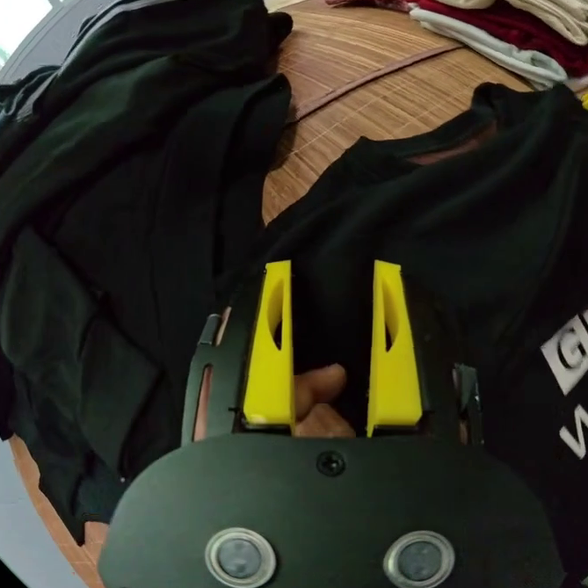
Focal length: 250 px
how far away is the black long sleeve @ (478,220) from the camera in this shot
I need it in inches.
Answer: 5.1 in
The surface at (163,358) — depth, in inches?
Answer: 6.1 in
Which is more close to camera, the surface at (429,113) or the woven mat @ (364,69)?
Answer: the surface at (429,113)
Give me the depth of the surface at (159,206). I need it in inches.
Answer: 6.6 in
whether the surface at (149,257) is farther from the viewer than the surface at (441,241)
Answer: yes
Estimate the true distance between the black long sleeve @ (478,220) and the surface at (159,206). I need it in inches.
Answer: 9.0 in
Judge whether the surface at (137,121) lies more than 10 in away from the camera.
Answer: no
